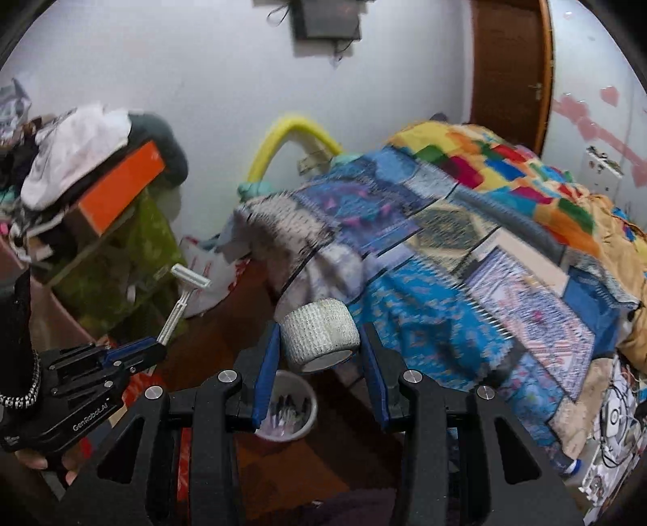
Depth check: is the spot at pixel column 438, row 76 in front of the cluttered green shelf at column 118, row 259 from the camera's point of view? No.
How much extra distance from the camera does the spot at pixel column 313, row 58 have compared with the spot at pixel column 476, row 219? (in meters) Just about 0.451 metres.
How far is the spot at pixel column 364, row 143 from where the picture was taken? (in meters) About 1.530 metres from the camera.
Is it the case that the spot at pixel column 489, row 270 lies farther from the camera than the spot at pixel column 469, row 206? No.
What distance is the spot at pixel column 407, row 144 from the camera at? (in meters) I'd say 0.776 metres.
